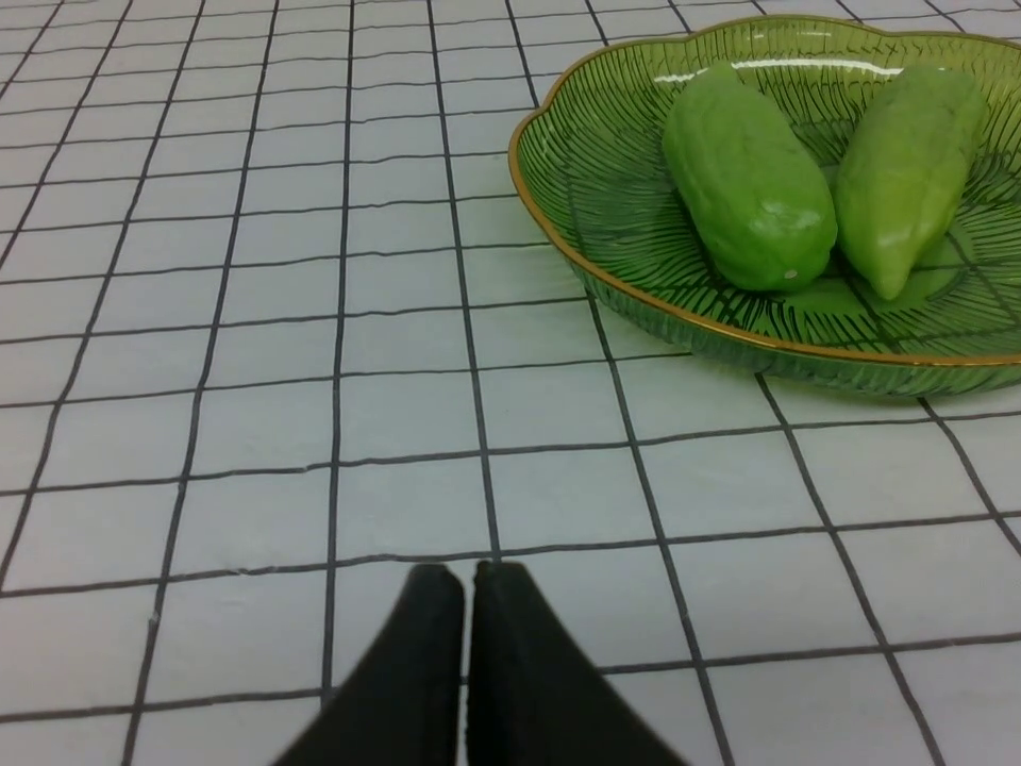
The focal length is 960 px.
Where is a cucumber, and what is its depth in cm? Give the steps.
Location: (747, 173)
Endpoints: (689, 211), (807, 152)
Span in the image = sqrt((807 - 689)^2 + (211 - 152)^2) = 132 px
Actual span ≈ 4.5 cm
Depth = focal length * actual span / span in the image = 960 * 4.5 / 132 = 32.7 cm
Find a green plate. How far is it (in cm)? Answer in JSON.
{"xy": [1007, 310], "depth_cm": 34.2}
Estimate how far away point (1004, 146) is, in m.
0.41
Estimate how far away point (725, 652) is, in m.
0.25
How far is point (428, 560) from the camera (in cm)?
27.5
